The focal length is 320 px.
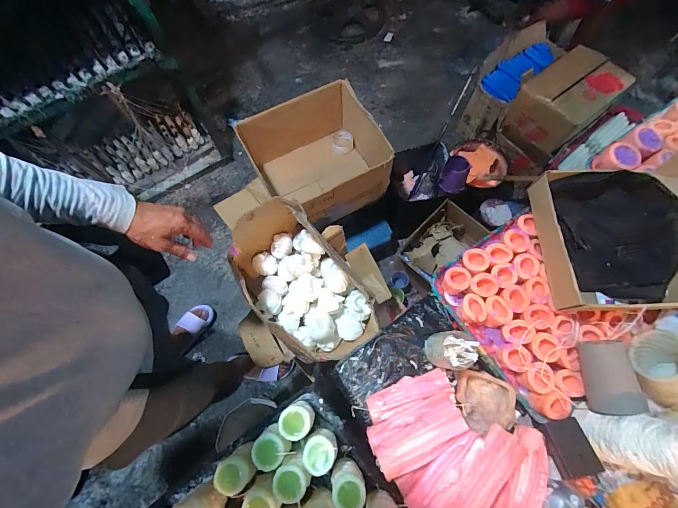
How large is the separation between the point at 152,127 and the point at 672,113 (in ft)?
6.120

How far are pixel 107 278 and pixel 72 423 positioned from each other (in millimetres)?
181

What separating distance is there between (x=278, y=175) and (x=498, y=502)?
110.3cm

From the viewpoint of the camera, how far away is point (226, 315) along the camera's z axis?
1.348 metres

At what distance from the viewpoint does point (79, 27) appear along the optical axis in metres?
1.011

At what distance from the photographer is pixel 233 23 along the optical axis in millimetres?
1760

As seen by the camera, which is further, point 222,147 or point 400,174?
point 222,147

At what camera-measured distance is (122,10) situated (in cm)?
99.5

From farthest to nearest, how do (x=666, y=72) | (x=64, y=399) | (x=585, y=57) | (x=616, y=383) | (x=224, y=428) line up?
(x=666, y=72)
(x=585, y=57)
(x=224, y=428)
(x=616, y=383)
(x=64, y=399)

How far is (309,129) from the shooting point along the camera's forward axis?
3.933 feet

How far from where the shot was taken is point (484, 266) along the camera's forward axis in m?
0.636

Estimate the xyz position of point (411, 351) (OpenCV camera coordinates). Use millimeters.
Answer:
(146, 196, 634)

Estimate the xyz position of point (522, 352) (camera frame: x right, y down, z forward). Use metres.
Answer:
(0.337, 0.181, 0.580)

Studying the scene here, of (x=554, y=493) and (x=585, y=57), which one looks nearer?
(x=554, y=493)

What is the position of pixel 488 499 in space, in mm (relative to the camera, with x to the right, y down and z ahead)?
(225, 368, 474)

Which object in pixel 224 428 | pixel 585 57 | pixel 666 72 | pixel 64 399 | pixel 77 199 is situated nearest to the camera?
pixel 64 399

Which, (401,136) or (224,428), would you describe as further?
(401,136)

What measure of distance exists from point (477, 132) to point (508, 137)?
5.60 inches

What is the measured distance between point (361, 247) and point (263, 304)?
0.347 meters

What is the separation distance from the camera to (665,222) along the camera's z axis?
0.564 m

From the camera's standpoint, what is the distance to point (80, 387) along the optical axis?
26.6 cm

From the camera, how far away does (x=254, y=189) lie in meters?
1.220

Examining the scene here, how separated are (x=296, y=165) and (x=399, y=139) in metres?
0.607
